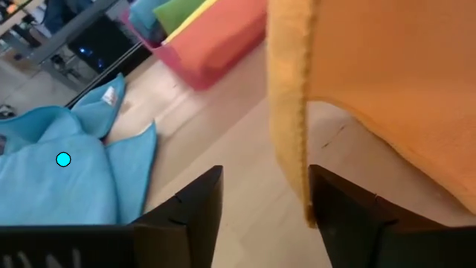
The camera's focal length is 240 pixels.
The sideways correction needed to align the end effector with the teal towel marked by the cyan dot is 201 mm to the left.
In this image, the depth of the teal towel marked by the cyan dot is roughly 257 mm.
